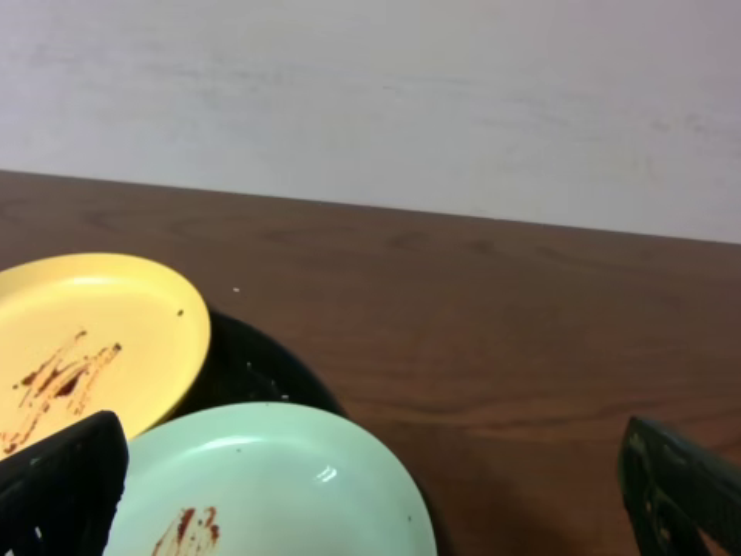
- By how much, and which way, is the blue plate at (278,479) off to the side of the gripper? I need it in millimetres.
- Something like 46 mm left.
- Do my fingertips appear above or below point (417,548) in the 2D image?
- In the 2D image, the fingertips are above point (417,548).
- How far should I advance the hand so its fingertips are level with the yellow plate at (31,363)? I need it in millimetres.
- Looks like 190 mm.
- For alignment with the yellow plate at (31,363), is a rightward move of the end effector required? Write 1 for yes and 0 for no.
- 0
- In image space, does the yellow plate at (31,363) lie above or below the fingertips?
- The yellow plate at (31,363) appears above the fingertips in the image.
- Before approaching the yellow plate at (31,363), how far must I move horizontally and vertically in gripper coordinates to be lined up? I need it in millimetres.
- You'd move 213 mm left and 110 mm down.
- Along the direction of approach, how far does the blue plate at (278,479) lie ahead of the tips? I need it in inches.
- I'd say 4.7 in.
